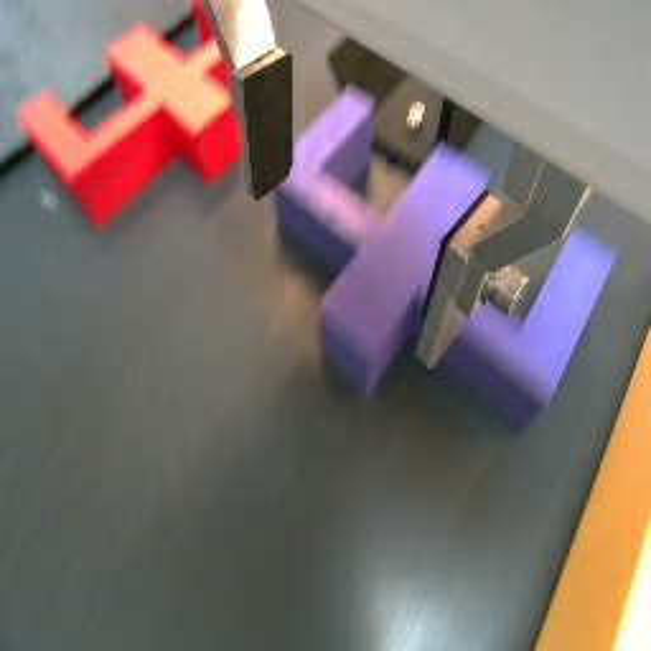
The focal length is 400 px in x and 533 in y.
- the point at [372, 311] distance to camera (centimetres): 17.5
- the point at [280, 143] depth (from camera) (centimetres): 16.8
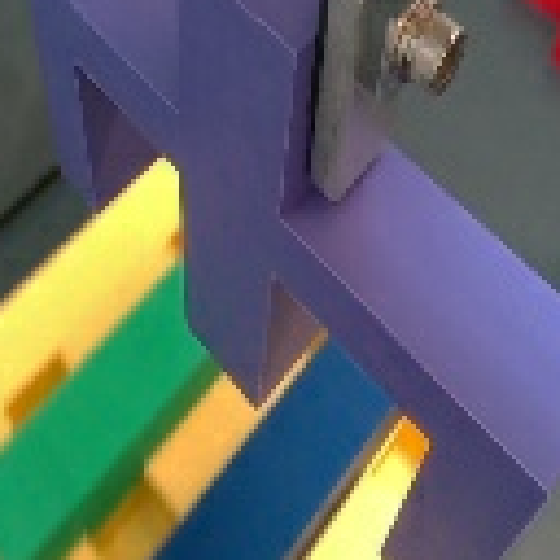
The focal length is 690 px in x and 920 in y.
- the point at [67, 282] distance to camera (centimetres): 34.8
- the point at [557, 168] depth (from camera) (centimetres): 47.7
